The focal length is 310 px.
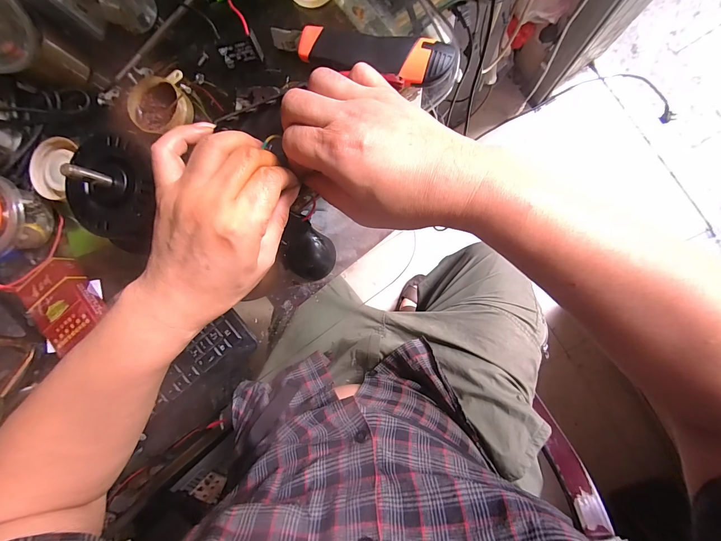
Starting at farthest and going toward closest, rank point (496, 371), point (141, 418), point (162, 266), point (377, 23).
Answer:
point (496, 371)
point (377, 23)
point (141, 418)
point (162, 266)

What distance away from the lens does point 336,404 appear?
1.129 feet

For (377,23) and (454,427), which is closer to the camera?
(377,23)

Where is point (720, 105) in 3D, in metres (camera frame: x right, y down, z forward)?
(1.434, -0.657, 1.244)

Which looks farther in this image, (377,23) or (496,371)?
(496,371)

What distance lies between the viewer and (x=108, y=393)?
23.3cm

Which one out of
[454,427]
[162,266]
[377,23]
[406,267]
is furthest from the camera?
[406,267]

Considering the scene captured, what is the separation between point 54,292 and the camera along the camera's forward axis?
324 millimetres

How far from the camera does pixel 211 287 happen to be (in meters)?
0.220

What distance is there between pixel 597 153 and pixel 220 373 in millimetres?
1391

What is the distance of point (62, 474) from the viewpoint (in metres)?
0.238

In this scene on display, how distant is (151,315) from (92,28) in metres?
0.344

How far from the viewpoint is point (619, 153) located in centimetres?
111.6

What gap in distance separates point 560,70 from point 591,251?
3.352ft

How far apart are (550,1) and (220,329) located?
1.037 metres

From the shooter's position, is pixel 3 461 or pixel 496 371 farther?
pixel 496 371

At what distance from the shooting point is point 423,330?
0.519m

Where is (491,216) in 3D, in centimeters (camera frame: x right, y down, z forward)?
(8.2, -3.4, 19.5)

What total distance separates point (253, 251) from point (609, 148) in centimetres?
139.0

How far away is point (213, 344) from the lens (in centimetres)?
43.7

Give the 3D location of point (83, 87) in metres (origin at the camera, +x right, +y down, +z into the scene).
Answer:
(-0.304, -0.201, 0.341)

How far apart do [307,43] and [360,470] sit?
0.403 meters

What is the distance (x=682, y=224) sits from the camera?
1.094 m
